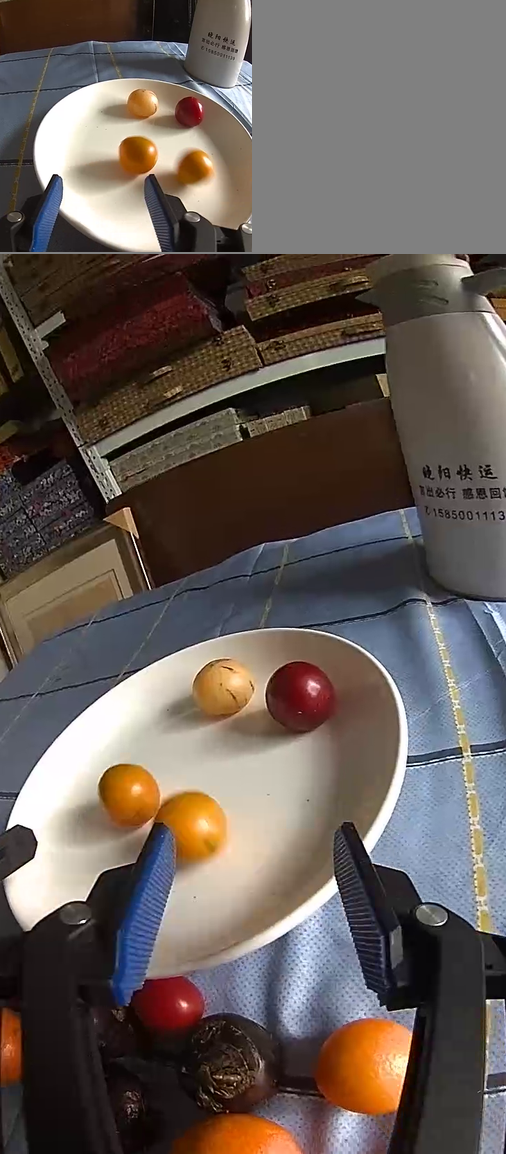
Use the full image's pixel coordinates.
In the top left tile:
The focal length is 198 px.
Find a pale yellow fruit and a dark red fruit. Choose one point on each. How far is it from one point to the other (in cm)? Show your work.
Pale yellow fruit: pixel (142, 103), depth ≈ 25.5 cm
Dark red fruit: pixel (188, 111), depth ≈ 24.1 cm
Offset across the image ≈ 6.2 cm
Depth offset = 25.5 − 24.1 = 1.4 cm
Total distance = √(offset across the image² + depth offset²) = √(6.2² + 1.4²) = 6.4 cm
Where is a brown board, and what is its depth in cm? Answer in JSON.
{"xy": [67, 19], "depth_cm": 93.7}
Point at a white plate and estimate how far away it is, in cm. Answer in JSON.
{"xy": [73, 125], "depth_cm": 24.3}
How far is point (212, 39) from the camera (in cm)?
32.6
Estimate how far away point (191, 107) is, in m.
0.24
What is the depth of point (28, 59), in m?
0.45
